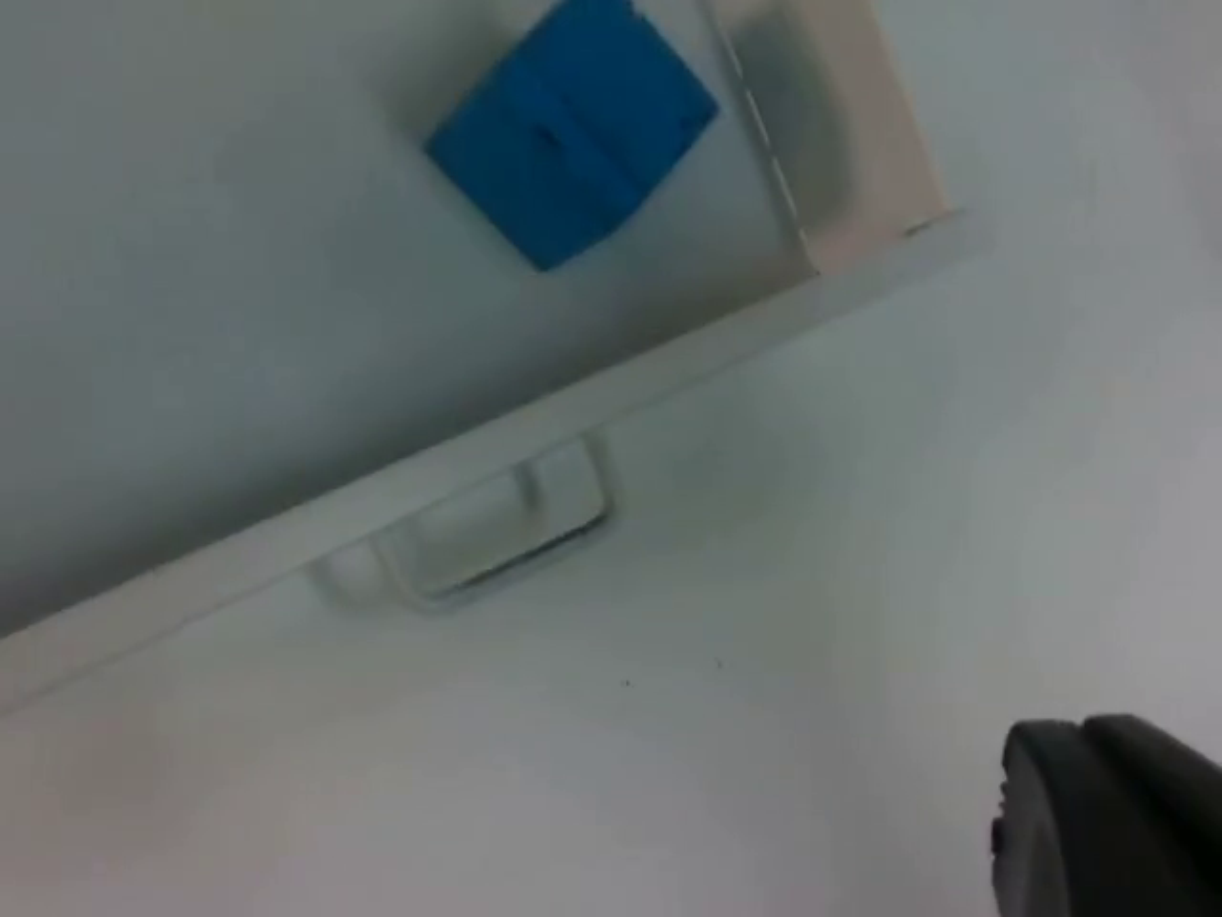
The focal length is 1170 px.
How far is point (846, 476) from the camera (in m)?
0.388
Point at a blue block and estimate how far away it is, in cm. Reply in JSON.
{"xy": [573, 132], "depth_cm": 30.5}
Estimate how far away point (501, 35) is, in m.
0.369
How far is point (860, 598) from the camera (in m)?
0.379
